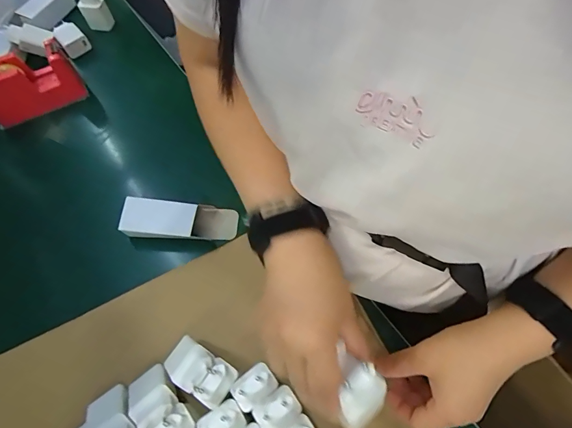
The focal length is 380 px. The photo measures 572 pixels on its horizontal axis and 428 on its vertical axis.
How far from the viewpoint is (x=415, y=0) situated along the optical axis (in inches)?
5.59

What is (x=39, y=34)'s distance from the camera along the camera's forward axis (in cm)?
61.6

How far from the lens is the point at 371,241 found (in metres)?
0.309

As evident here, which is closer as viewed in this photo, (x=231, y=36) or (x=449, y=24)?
(x=449, y=24)

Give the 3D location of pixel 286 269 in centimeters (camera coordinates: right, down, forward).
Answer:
(0.1, 4.0, 27.7)

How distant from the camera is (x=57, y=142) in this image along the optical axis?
60.9cm

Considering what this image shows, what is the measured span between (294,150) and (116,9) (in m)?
0.581

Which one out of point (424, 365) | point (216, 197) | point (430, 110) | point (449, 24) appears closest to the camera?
point (449, 24)

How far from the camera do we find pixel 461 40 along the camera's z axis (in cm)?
14.0

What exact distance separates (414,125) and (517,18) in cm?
5.4

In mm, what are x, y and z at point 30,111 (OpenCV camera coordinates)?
(-388, -156, 563)

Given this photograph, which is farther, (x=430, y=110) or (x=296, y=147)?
(x=296, y=147)

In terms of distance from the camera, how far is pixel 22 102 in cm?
54.4

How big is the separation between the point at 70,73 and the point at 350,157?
52.2 centimetres

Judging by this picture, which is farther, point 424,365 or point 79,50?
point 79,50

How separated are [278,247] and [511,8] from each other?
0.203 m

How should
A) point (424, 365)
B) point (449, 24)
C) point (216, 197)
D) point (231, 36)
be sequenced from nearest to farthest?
point (449, 24)
point (231, 36)
point (424, 365)
point (216, 197)

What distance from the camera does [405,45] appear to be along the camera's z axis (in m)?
0.151

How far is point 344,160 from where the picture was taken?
20.9 centimetres

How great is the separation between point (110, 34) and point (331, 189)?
1.926 ft

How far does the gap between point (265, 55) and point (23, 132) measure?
557 mm

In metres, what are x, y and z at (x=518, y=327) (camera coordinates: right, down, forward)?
(0.169, 0.083, 0.286)

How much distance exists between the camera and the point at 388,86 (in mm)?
167
